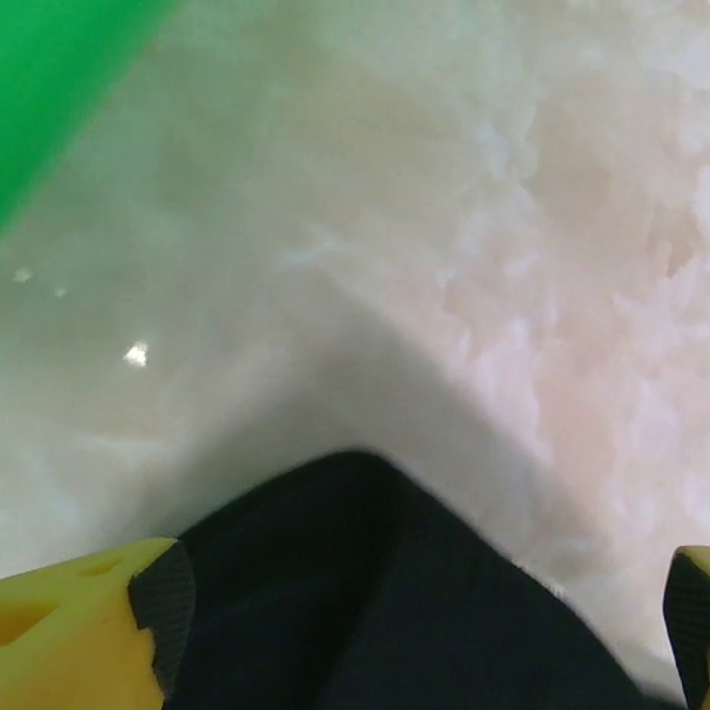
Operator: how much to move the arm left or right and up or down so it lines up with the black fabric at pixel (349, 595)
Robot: left 0.8 inches, down 1.8 inches
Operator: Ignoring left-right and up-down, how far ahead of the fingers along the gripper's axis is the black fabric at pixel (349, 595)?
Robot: around 1.5 inches
